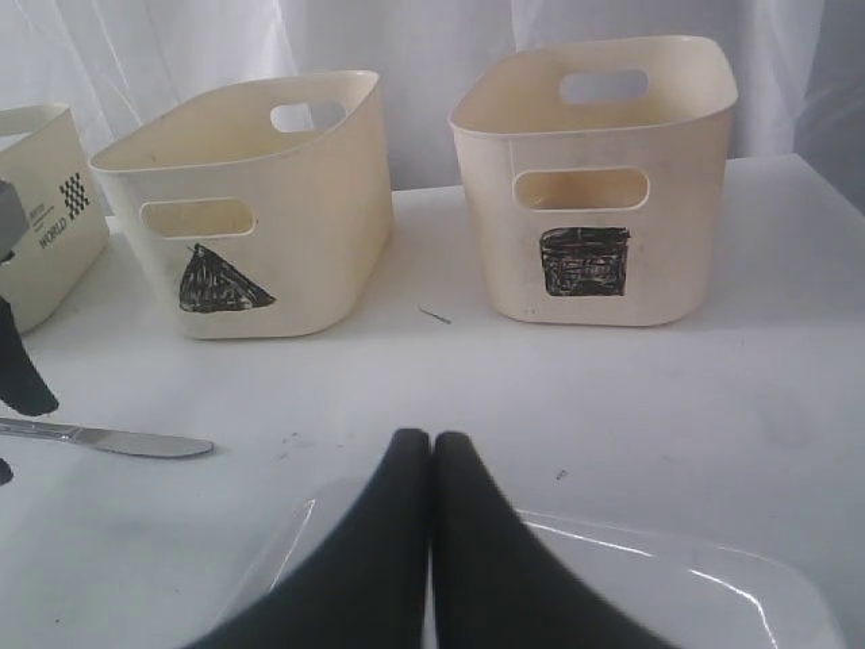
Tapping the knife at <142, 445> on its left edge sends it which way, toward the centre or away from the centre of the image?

toward the centre

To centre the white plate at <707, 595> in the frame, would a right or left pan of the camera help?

right

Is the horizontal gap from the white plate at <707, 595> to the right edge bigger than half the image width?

no

